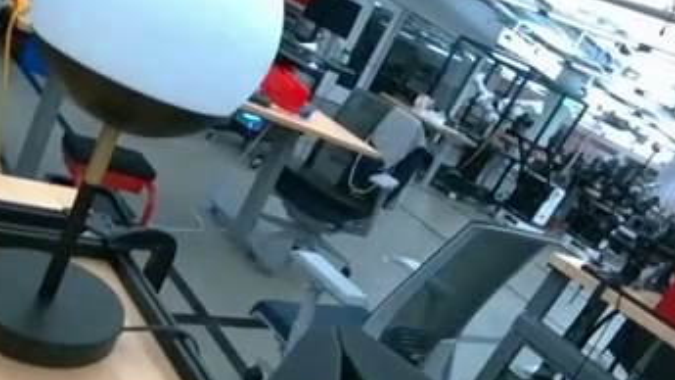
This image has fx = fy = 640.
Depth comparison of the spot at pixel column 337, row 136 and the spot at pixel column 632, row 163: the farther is the spot at pixel column 632, row 163.
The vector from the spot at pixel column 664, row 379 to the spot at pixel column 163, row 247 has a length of 380 centimeters.
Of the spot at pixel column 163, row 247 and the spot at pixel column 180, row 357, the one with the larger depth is the spot at pixel column 163, row 247.
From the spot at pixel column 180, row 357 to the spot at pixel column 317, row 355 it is 55 centimeters.
